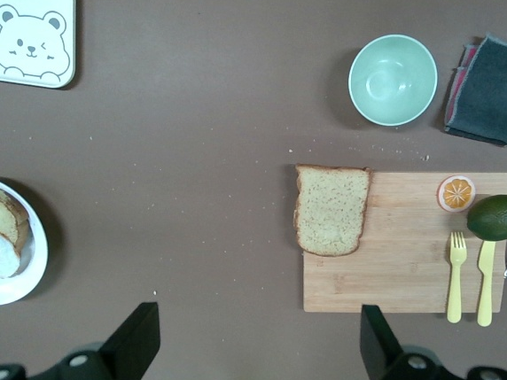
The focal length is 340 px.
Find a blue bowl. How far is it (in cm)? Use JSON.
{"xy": [393, 76], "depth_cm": 49.9}
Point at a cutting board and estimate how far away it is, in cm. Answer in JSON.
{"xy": [399, 270], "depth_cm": 56.0}
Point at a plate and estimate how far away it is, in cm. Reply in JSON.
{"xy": [14, 288], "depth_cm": 57.4}
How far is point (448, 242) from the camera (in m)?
0.546
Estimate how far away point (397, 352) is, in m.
0.114
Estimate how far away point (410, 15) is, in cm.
49.7
